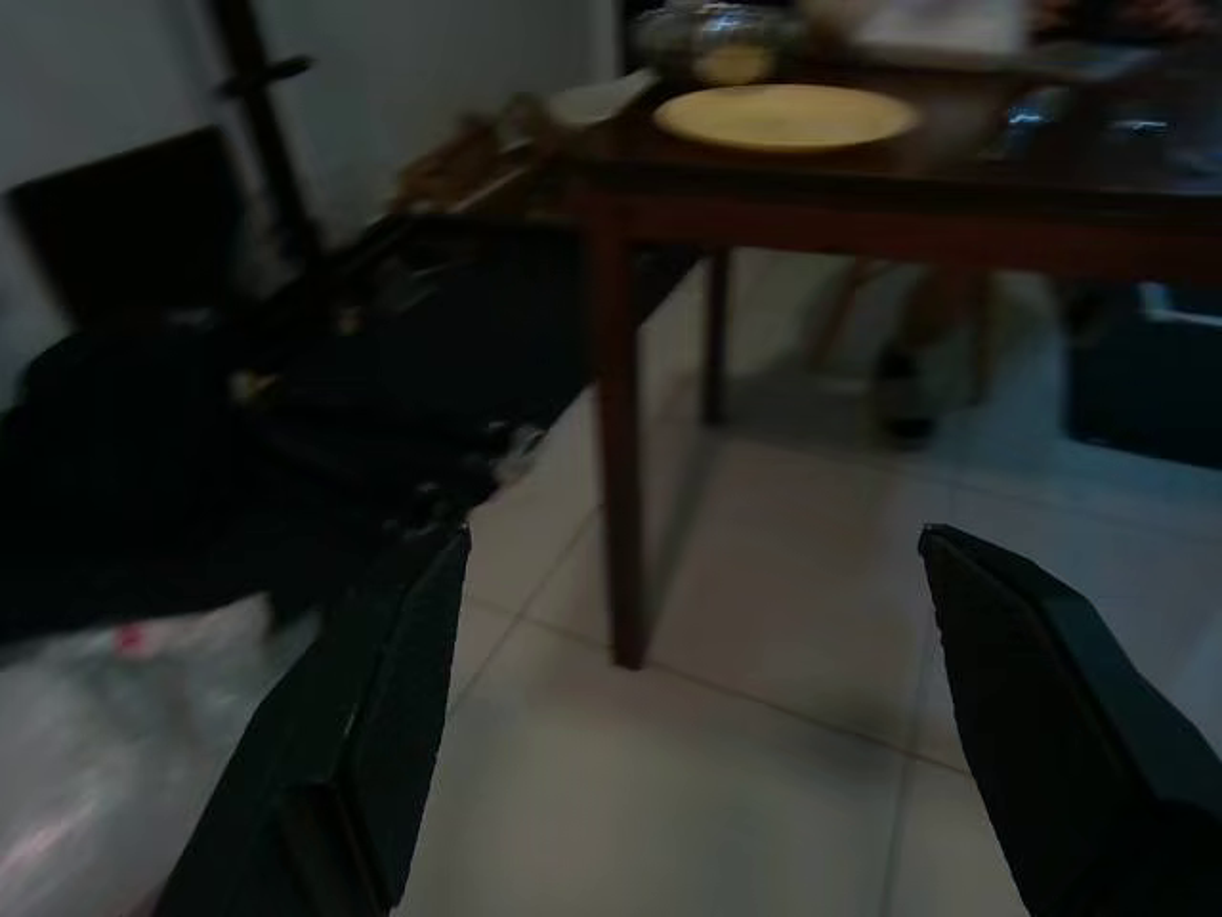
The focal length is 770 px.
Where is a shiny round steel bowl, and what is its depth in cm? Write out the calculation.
Position in the image: (707, 42)
Opposite edges: (634, 36), (795, 51)
Apparent span = √((795 - 634)² + (51 - 36)²) = 162 px
Actual span ≈ 16.5 cm
Depth = focal length · actual span / apparent span = 770 · 16.5 / 162 = 78.4 cm
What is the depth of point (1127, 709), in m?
0.07
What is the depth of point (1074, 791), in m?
0.07
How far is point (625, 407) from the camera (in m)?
0.80
